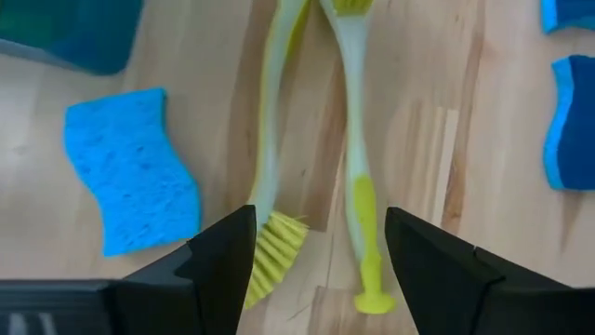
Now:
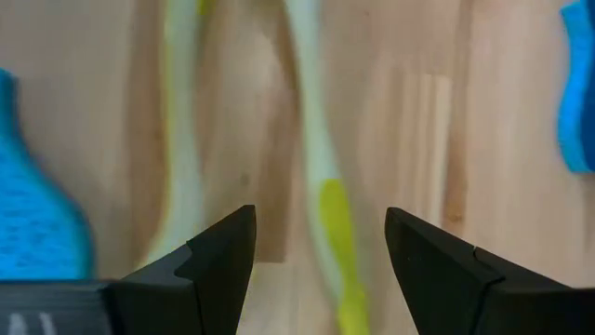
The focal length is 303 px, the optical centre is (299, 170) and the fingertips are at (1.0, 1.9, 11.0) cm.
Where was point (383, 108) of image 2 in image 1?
[405, 129]
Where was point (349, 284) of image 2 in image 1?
[369, 249]
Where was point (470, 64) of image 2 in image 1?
[475, 101]
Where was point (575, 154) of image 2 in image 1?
[555, 174]
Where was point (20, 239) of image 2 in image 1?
[166, 194]
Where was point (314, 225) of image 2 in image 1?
[349, 207]
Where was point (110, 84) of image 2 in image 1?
[223, 99]
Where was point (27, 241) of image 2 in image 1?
[170, 195]
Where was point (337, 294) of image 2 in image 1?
[360, 255]
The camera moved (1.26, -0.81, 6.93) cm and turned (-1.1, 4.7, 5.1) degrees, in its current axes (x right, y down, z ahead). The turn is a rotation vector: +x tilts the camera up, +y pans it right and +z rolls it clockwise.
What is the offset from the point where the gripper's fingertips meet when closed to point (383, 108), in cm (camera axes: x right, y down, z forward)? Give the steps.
Same point in image 1: (405, 129)
Lens distortion: small
With the camera's turn undone = (405, 129) rotated by (1.1, -4.7, -5.1) degrees = (374, 116)
Shift in x = 374 - 383 = -9 px, too small to triangulate
Depth ≈ 16.9 cm
Right of the camera = (x - centre x) × depth / focal length = (383 - 299) × 16.9 / 303 = 4.7 cm
Down from the camera = (y - centre y) × depth / focal length = (108 - 170) × 16.9 / 303 = -3.5 cm
From the fingertips = (right, down, depth) - fingertips = (4.7, -3.5, 16.9) - (1.0, 1.9, 11.0) = (3.7, -5.4, 5.9) cm
Is that point where the fingertips would close? no
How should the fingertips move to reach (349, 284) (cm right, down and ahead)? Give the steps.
Same point in image 1: (369, 249)
Lens distortion: small
With the camera's turn undone = (369, 249) rotated by (1.1, -4.7, -5.1) degrees = (349, 236)
Shift in y = 236 - 284 = -48 px
Pixels from centre = 236 - 170 = 66 px
Depth = (focal length × move down - pixels from centre × move ahead) / shift = (303 × (-0.81) - 66 × 6.93) / (-48) = (-245.43 - 457.38) / (-48) = -702.81 / (-48) = 14.6 cm
Right of the camera = (x - centre x) × depth / focal length = (349 - 299) × 14.6 / 303 = 2.4 cm
Down from the camera = (y - centre y) × depth / focal length = (284 - 170) × 14.6 / 303 = 5.5 cm
From the fingertips = (right, down, depth) - fingertips = (2.4, 5.5, 14.6) - (1.0, 1.9, 11.0) = (1.4, 3.6, 3.6) cm
Is that point where the fingertips would close? no
